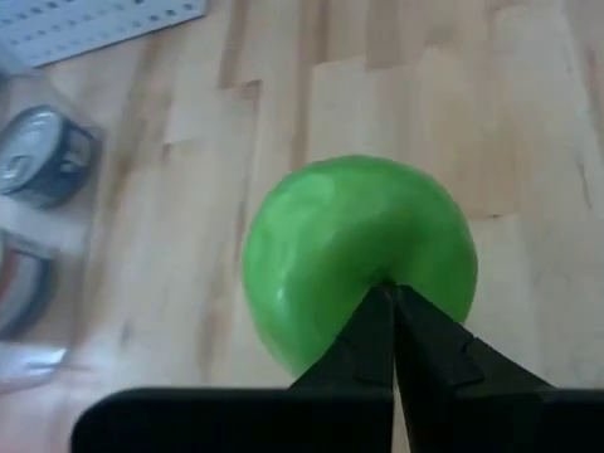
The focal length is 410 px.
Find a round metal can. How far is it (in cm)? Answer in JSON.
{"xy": [45, 149], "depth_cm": 32.6}
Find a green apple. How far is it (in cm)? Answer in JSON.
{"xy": [359, 225], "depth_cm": 11.3}
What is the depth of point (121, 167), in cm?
34.1
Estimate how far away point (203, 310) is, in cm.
26.2
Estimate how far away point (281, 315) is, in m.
0.116
